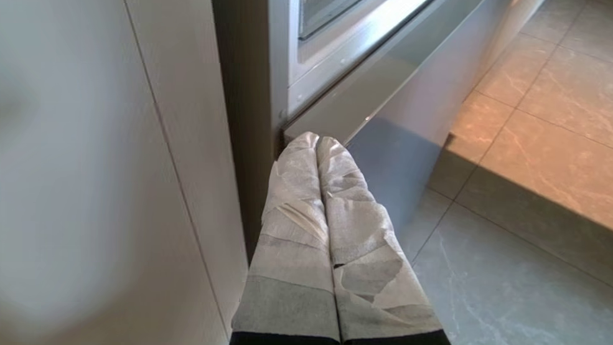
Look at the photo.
- How far away does the spot at column 595, row 203 sit from the point where this was shot, in centimetres?
- About 140.3 cm.
- I want the one farther from the camera, the spot at column 73, row 298 or the spot at column 10, row 259.
- The spot at column 73, row 298 sits farther back.
- For this image, determine the depth of the spot at column 97, row 264. In centimetres, please.
- It's about 28.1 cm away.
- Who's farther from the camera here, the spot at column 266, row 1 or the spot at column 88, row 48?
- I think the spot at column 266, row 1.
- Guess how far the spot at column 570, row 340 is from the lens. In centimetres, please.
- Maybe 110.7 cm.
- Could you work out the distance between the spot at column 266, row 1 and the spot at column 570, row 340, in centimetres?
- Best guess: 123.8 cm.
- What's the length of the vector from the spot at column 10, row 259 to the spot at column 73, row 298, in centimetres?
- Approximately 6.9 cm.
- Please compute the straight-line distance between the spot at column 88, row 48 and the spot at column 595, row 203. In centimetres, please.
- Around 162.7 cm, point to point.
